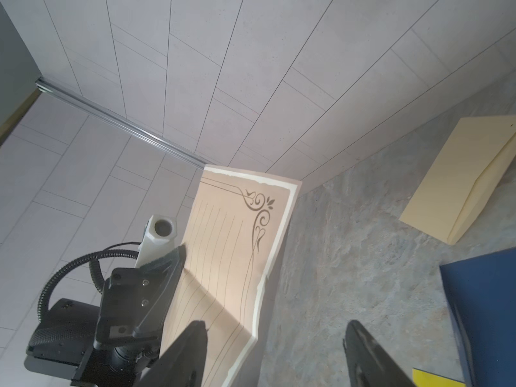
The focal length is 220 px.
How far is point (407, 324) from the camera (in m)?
0.39
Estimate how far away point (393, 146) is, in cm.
57.5
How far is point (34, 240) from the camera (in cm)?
62.0
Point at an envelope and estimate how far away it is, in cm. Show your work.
Location: (481, 147)
Edges: (441, 150), (497, 184)
Apparent size = √((497 − 441)² + (184 − 150)²) = 66 px
Physical size ≈ 11.9 cm
Depth = focal length × physical size / apparent size = 220 × 11.9 / 66 = 39.7 cm
